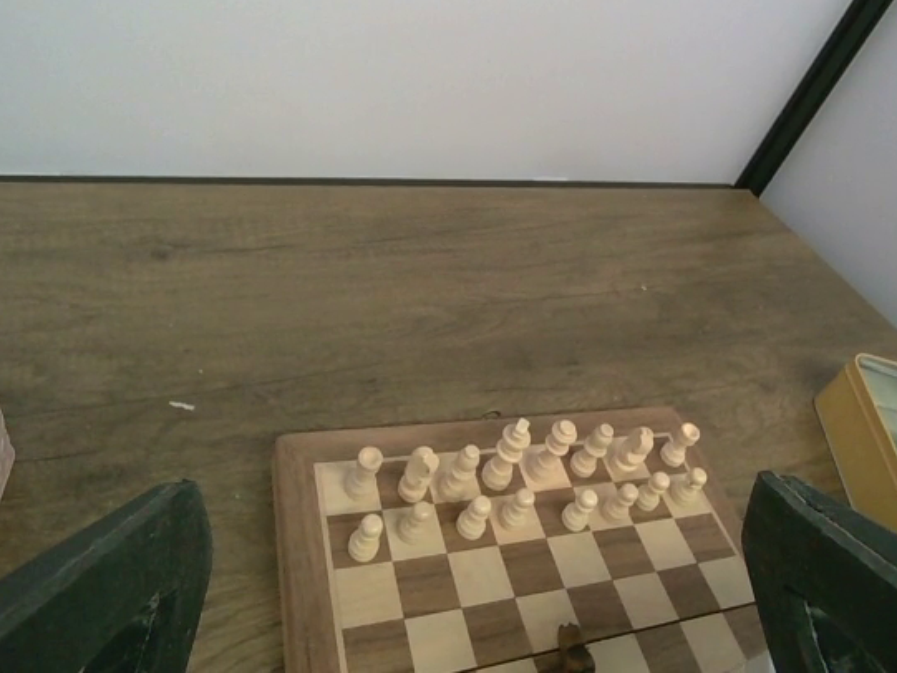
the board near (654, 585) L/R of the fingertips = right
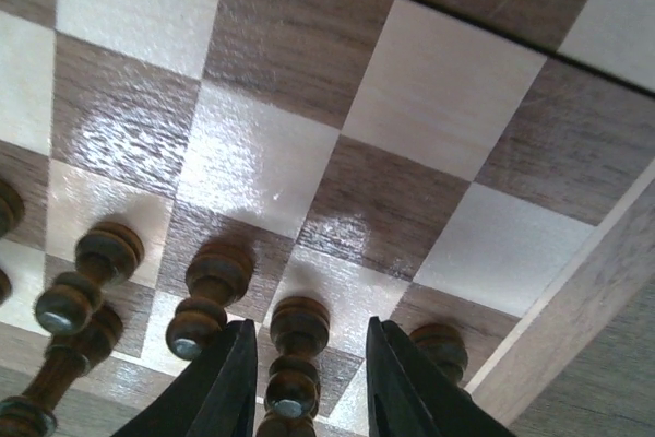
the tall dark brown wooden chessman near (25, 421) L/R of the fingertips = left
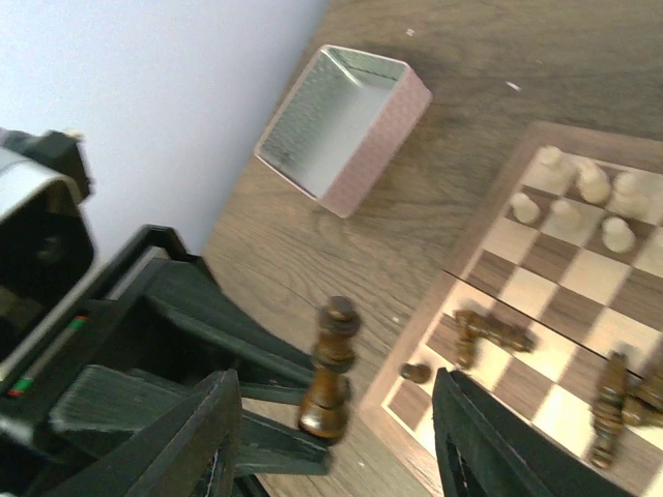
the board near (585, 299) L/R of the fingertips = right
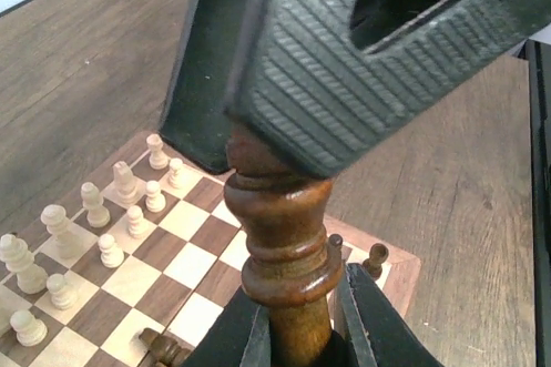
the board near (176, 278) L/R of the fingertips = left
